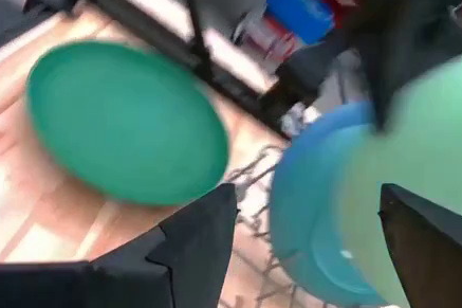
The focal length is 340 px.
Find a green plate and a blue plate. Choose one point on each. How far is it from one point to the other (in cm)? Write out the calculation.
Green plate: at (128, 124), depth ~ 44.5 cm
Blue plate: at (309, 250), depth ~ 34.9 cm
Difference across the image ~ 26.2 cm
Depth difference = 44.5 - 34.9 = 9.6 cm
Total distance = sqrt(difference across the image**2 + depth difference**2) = sqrt(26.2**2 + 9.6**2) = 27.9 cm
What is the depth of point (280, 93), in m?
0.612
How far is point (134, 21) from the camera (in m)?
0.568
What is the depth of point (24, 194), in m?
0.319
